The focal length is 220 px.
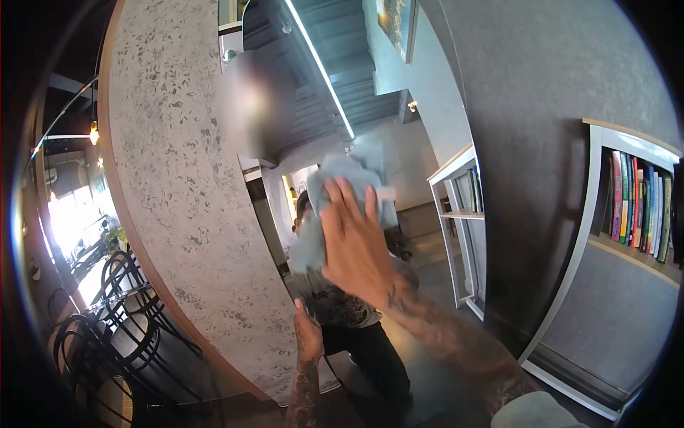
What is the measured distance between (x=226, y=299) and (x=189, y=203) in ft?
0.861

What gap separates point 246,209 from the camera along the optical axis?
0.445 metres

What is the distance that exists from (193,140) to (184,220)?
0.576ft

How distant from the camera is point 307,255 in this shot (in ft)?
0.931

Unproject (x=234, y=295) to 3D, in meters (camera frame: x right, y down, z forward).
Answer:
(-0.311, 0.212, 0.476)

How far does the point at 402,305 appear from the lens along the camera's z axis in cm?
27.1

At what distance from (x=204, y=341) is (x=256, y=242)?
376mm

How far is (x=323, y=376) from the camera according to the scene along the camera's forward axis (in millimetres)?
408

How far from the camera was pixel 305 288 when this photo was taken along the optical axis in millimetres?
761

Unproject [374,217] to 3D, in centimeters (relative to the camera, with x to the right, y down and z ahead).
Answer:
(3.0, 0.5, 33.0)

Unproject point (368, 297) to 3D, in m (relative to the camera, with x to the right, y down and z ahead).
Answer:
(0.019, 0.113, 0.280)

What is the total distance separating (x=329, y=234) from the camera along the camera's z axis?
292 mm

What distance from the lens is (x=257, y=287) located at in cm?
50.4

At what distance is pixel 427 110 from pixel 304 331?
162.1 cm

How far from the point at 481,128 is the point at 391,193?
22.89 inches

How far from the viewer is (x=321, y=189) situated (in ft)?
1.095

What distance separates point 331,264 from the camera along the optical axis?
11.34 inches
